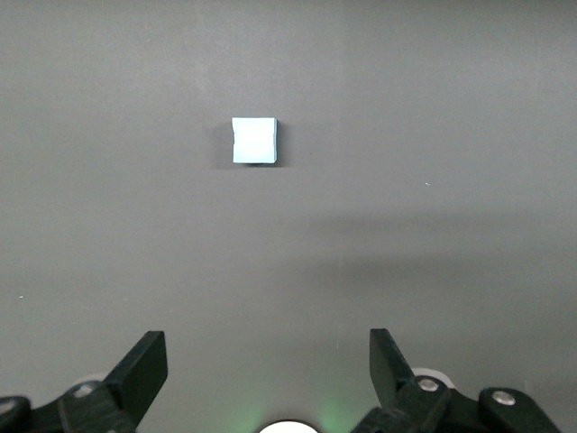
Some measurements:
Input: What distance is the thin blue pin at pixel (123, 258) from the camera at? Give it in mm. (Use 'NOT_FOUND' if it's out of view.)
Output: NOT_FOUND
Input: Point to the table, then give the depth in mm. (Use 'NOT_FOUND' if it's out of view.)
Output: (269, 346), 639 millimetres
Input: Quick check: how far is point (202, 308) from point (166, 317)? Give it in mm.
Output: 69 millimetres.
